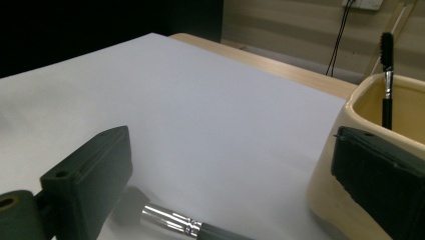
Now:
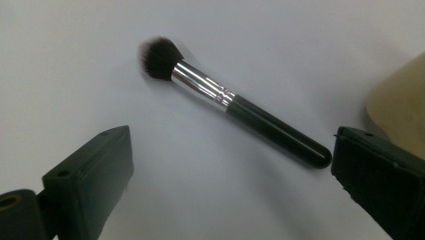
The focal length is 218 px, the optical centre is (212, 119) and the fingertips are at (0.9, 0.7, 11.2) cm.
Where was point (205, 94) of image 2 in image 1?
[174, 229]
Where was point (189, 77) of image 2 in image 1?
[157, 216]
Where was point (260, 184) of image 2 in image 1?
out of view
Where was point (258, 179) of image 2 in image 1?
out of view
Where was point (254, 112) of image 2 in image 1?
[221, 235]
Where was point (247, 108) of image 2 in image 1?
[214, 233]
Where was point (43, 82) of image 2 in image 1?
out of view
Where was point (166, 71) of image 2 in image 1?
[135, 216]
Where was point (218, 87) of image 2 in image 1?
[184, 220]
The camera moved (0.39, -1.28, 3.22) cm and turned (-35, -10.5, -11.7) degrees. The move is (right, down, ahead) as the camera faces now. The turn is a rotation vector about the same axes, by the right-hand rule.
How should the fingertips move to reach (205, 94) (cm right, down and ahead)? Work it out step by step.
Match in image 1: (174, 229)
Lens distortion: small, but the point shifts too little to triangulate reliably
Depth ≈ 16.3 cm
Right of the camera = (x - centre x) × depth / focal length = (205 - 212) × 16.3 / 218 = -0.5 cm
Down from the camera = (y - centre y) × depth / focal length = (94 - 119) × 16.3 / 218 = -1.9 cm
Offset = (right, down, depth) - fingertips = (-0.5, -1.9, 16.3) - (0.9, 0.7, 11.2) = (-1.4, -2.6, 5.1) cm
Would the fingertips close on that exact spot? no
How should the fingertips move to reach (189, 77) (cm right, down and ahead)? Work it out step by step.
Match in image 1: (157, 216)
Lens distortion: small
Corrected for the turn = (157, 216) rotated by (35, 10.5, 11.7) degrees = (197, 68)
Shift in y = 68 - 77 = -9 px, too small to triangulate
Depth ≈ 16.3 cm
Right of the camera = (x - centre x) × depth / focal length = (189 - 212) × 16.3 / 218 = -1.7 cm
Down from the camera = (y - centre y) × depth / focal length = (77 - 119) × 16.3 / 218 = -3.1 cm
Offset = (right, down, depth) - fingertips = (-1.7, -3.1, 16.3) - (0.9, 0.7, 11.2) = (-2.6, -3.8, 5.1) cm
Would the fingertips close on that exact spot? no
